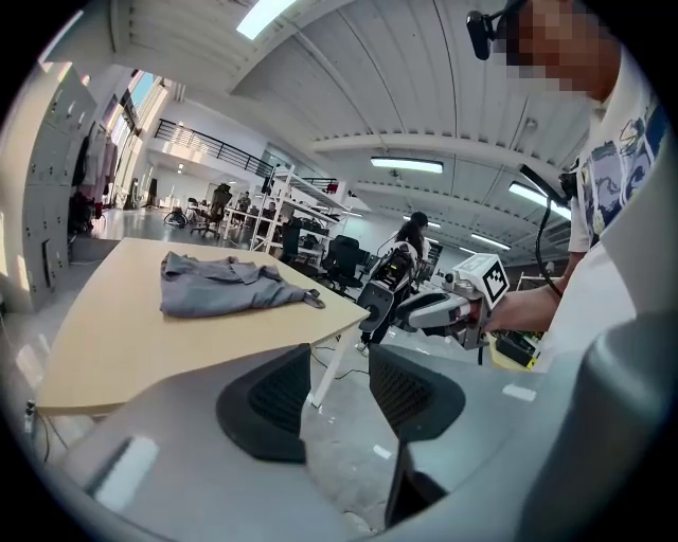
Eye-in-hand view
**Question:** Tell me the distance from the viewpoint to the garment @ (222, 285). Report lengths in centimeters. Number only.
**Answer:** 48.1

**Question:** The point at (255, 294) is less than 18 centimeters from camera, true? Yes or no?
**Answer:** no

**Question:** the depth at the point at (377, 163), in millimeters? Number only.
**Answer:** 2384

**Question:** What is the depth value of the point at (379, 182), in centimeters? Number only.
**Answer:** 396.0

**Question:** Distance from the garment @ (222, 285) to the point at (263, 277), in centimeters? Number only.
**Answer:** 18.1

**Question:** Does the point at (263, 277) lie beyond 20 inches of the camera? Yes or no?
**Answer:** yes

